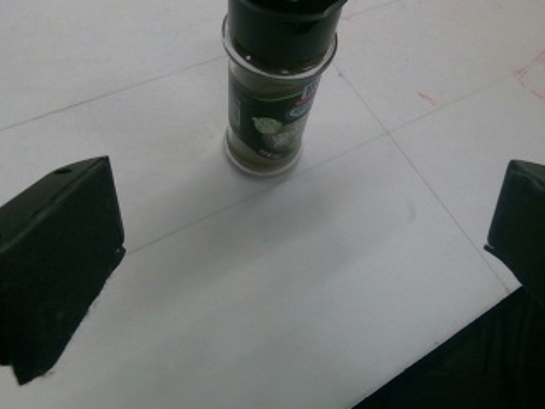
estimated 3D distance, the spice jar at pixel (280, 94) to the spot at (518, 384) (centimetres): 17
the spot at (486, 172) distance from viewpoint (centimetres): 21
range to the spice jar at pixel (280, 94) (centimetres): 14
distance from camera to the spot at (539, 116) (centimetres): 23
the spot at (179, 28) depth value (centimetres): 24
closer: the spot at (407, 159) or the spot at (518, 384): spot at (518, 384)
the spot at (118, 142) camera distance (centimetres): 20
estimated depth of the spot at (157, 104) (centimetres): 21
